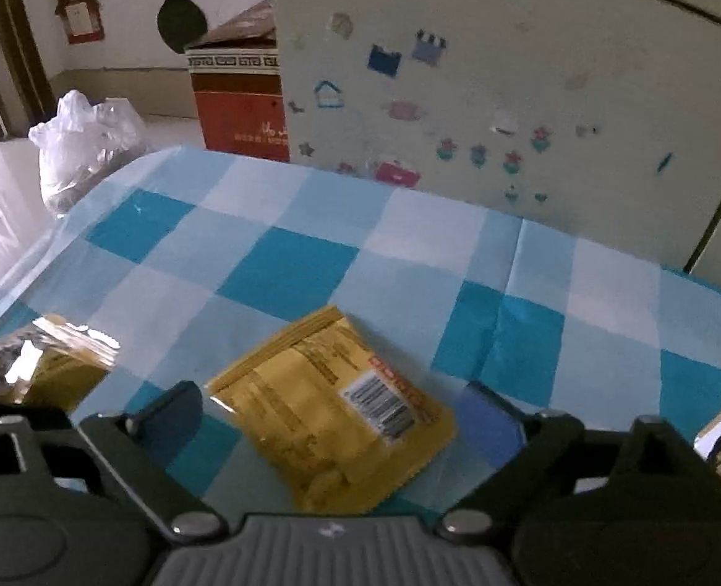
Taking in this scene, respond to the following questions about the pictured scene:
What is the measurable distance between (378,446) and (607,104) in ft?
0.603

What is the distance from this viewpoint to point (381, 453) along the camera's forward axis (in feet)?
0.496

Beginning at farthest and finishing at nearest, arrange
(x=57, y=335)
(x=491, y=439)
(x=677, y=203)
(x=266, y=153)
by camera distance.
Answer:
(x=266, y=153) > (x=677, y=203) > (x=57, y=335) > (x=491, y=439)

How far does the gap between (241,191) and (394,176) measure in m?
0.093

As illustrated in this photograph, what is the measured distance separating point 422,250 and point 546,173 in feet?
0.262

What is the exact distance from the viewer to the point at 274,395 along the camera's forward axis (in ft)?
0.548

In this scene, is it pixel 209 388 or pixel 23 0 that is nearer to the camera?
pixel 209 388

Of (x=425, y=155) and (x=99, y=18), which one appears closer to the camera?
(x=425, y=155)

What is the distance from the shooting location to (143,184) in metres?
0.281

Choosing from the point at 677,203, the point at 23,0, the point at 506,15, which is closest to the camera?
the point at 506,15

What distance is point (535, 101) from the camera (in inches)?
7.88

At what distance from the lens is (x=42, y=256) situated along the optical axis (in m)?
0.238

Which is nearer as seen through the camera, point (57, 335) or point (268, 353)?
point (57, 335)

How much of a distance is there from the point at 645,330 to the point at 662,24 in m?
0.146

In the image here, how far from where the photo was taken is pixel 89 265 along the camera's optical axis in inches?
9.11

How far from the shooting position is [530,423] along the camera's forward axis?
95 millimetres

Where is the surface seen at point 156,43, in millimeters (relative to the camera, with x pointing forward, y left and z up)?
(791, 419, 521)

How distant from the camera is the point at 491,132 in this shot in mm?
222

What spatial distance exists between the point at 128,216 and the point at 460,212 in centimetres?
20.1

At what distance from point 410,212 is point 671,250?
0.514 ft

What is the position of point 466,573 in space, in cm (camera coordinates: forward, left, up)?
(4.8, -1.3, -3.4)

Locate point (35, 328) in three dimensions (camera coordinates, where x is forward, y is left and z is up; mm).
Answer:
(143, 123, -14)

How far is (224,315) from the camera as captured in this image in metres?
0.208
